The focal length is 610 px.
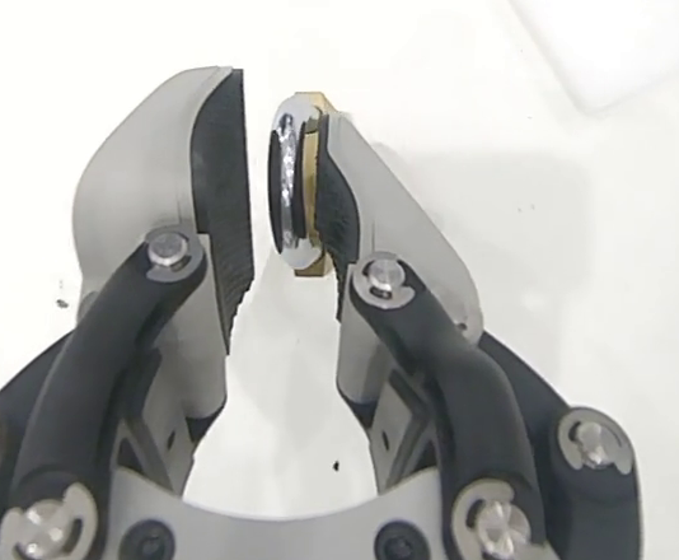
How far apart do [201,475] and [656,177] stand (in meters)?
0.155

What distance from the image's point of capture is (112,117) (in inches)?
7.20

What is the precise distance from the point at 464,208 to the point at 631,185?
1.77 inches

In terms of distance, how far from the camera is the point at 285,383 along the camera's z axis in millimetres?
187

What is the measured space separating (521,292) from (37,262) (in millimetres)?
148

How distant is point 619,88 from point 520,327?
71mm

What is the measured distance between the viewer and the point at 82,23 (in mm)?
180

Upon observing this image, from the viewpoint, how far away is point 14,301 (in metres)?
0.194

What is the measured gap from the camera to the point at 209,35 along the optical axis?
0.176 meters

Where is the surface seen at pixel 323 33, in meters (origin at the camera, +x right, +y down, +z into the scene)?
(-0.004, -0.073, 0.172)

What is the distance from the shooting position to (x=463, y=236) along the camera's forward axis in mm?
176

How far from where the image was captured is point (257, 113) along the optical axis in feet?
0.584

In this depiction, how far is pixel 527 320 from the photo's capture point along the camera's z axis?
6.99 inches

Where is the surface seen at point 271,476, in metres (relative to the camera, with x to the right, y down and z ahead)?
(-0.020, 0.056, 0.191)

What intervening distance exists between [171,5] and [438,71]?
86 mm

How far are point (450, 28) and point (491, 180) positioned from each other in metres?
0.045

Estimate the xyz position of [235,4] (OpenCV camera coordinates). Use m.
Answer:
(-0.032, -0.084, 0.174)

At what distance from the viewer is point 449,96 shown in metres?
0.171
